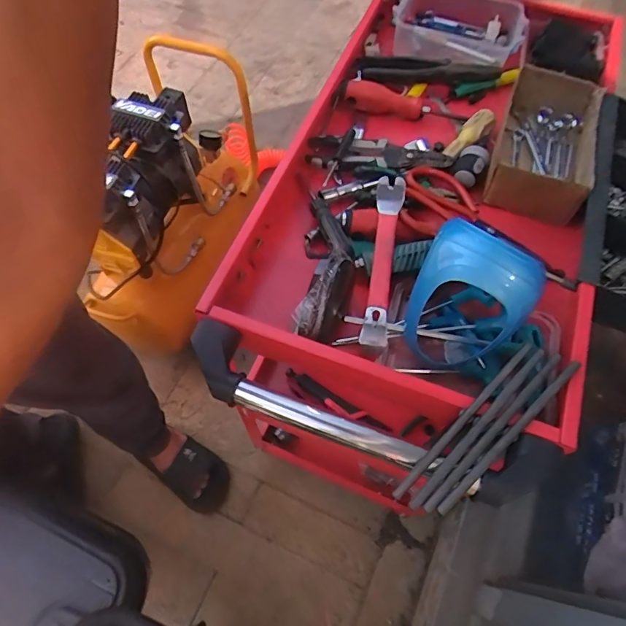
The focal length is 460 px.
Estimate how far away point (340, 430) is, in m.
0.376
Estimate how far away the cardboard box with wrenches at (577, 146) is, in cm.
58.9
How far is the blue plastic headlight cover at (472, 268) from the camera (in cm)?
45.0
